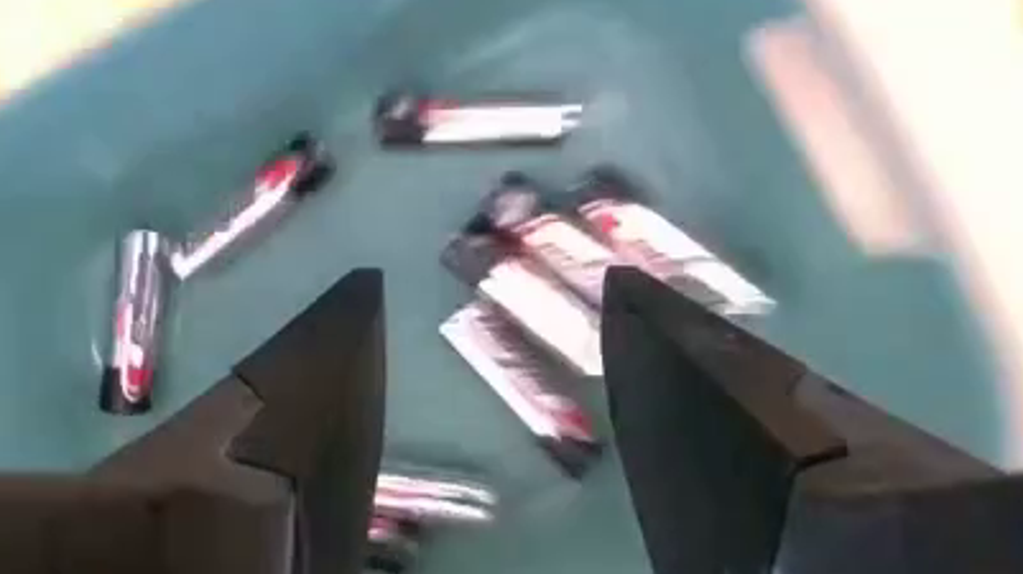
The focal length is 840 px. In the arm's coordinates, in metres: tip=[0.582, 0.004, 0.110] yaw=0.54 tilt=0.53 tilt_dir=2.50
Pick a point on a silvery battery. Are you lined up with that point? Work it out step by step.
Silvery battery: at (639, 233)
Going straight down, the gripper lands at: (536, 295)
Offset right in the image ≈ 0.024 m
Offset up in the image ≈ 0.013 m
Image right, in the arm's axes = (cos(yaw), sin(yaw)) = (cos(0.54), sin(0.54)) = (0.858, 0.514)
Image up, in the arm's axes = (-sin(yaw), cos(yaw)) = (-0.514, 0.858)
Move = offset right × image right + offset up × image up = 0.024 × (0.858, 0.514) + 0.013 × (-0.514, 0.858) = (0.014, 0.023) m
Target = tip + move = (0.582, 0.004) + (0.014, 0.023) = (0.596, 0.027) m
Length of the move = √(0.014² + 0.023²) = 0.027 m
Lined up (within 0.02 m)? 0.027 ≥ 0.02, so no
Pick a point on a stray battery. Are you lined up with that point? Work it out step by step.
Stray battery: at (299, 169)
Going straight down, the gripper lands at: (536, 295)
Offset right in the image ≈ -0.060 m
Offset up in the image ≈ 0.031 m
Image right, in the arm's axes = (cos(yaw), sin(yaw)) = (cos(0.54), sin(0.54)) = (0.858, 0.514)
Image up, in the arm's axes = (-sin(yaw), cos(yaw)) = (-0.514, 0.858)
Move = offset right × image right + offset up × image up = -0.060 × (0.858, 0.514) + 0.031 × (-0.514, 0.858) = (-0.067, -0.004) m
Target = tip + move = (0.582, 0.004) + (-0.067, -0.004) = (0.515, 0.000) m
Length of the move = √((-0.067)² + (-0.004)²) = 0.067 m
Lined up (within 0.02 m)? 0.067 ≥ 0.02, so no
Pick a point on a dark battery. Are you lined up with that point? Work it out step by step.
Dark battery: at (146, 251)
Going straight down, the gripper lands at: (536, 295)
Offset right in the image ≈ -0.102 m
Offset up in the image ≈ 0.010 m
Image right, in the arm's axes = (cos(yaw), sin(yaw)) = (cos(0.54), sin(0.54)) = (0.858, 0.514)
Image up, in the arm's axes = (-sin(yaw), cos(yaw)) = (-0.514, 0.858)
Move = offset right × image right + offset up × image up = -0.102 × (0.858, 0.514) + 0.010 × (-0.514, 0.858) = (-0.093, -0.044) m
Target = tip + move = (0.582, 0.004) + (-0.093, -0.044) = (0.489, -0.040) m
Length of the move = √((-0.093)² + (-0.044)²) = 0.103 m
Lined up (within 0.02 m)? 0.103 ≥ 0.02, so no
